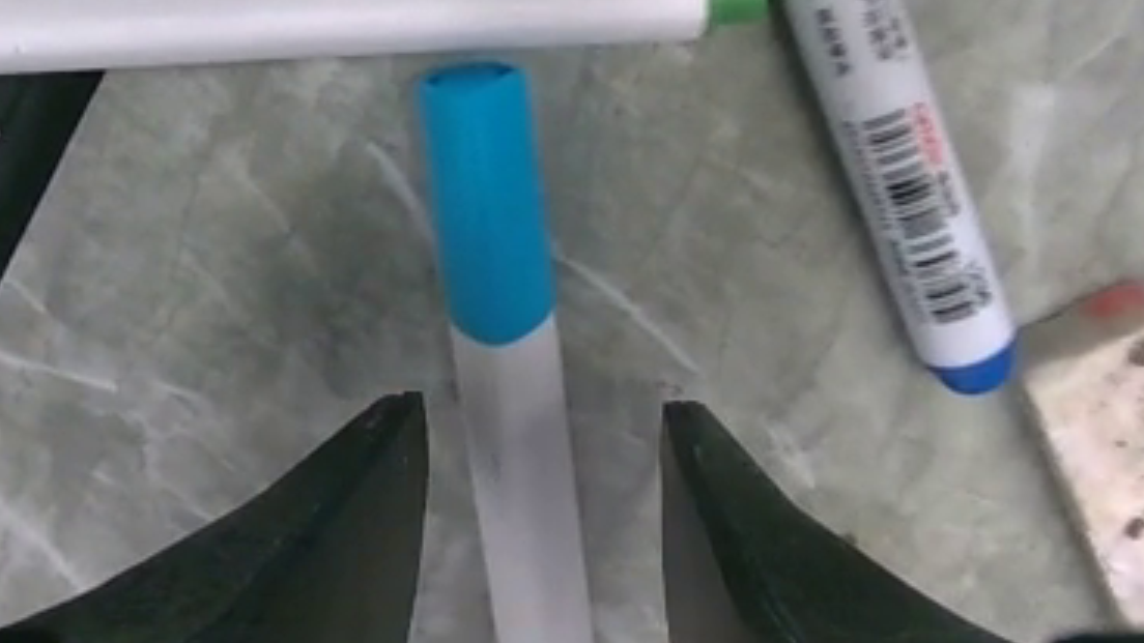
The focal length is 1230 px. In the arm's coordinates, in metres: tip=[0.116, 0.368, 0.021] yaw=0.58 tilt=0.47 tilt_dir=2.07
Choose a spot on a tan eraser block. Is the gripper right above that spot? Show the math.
Tan eraser block: at (1120, 386)
Spot straight below the gripper: (535, 423)
Offset right in the image ≈ 0.070 m
Offset up in the image ≈ 0.006 m
Image right, in the arm's axes = (cos(yaw), sin(yaw)) = (cos(0.58), sin(0.58)) = (0.836, 0.548)
Image up, in the arm's axes = (-sin(yaw), cos(yaw)) = (-0.548, 0.836)
Move = offset right × image right + offset up × image up = 0.070 × (0.836, 0.548) + 0.006 × (-0.548, 0.836) = (0.055, 0.043) m
Target = tip + move = (0.116, 0.368) + (0.055, 0.043) = (0.171, 0.411) m
Distance to move = √(0.055² + 0.043²) = 0.070 m
Lined up (within 0.02 m)? 0.070 ≥ 0.02, so no
